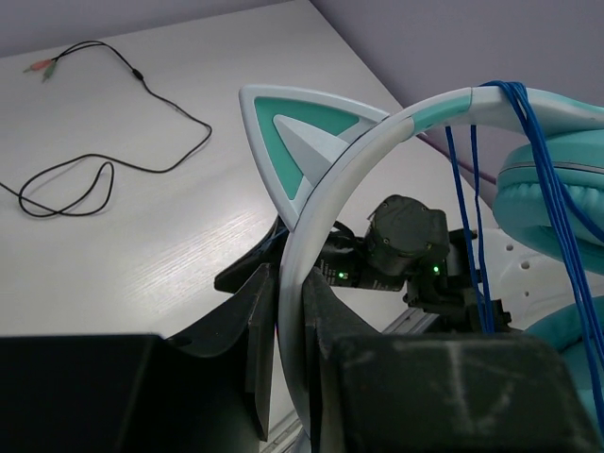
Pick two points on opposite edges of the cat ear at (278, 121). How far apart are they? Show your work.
Real span ≈ 4.4 cm
Opposite edges: (240, 90), (331, 165)
Span in pixels = √((331 - 240)² + (165 - 90)²) = 118 px
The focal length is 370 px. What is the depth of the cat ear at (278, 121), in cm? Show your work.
Distance = focal length · real span / span in pixels = 370 · 4.4 / 118 = 13.8 cm
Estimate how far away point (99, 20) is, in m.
0.63
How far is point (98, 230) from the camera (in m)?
0.51
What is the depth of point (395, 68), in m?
0.81
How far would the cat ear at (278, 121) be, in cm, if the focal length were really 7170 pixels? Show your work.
Distance = focal length · real span / span in pixels = 7170 · 4.4 / 118 = 267.4 cm
